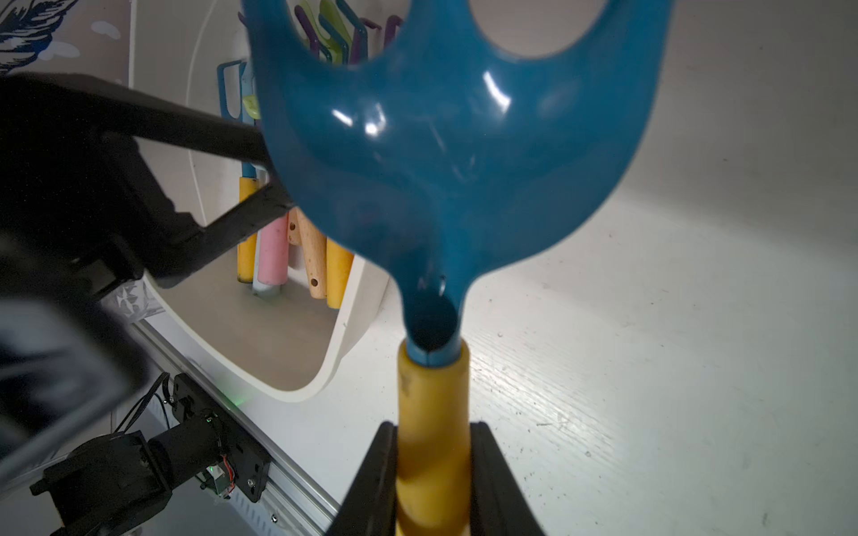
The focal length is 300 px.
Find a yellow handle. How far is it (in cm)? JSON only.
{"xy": [433, 436], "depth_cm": 7.2}
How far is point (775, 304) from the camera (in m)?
0.156
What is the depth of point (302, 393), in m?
0.209
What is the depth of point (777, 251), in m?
0.153
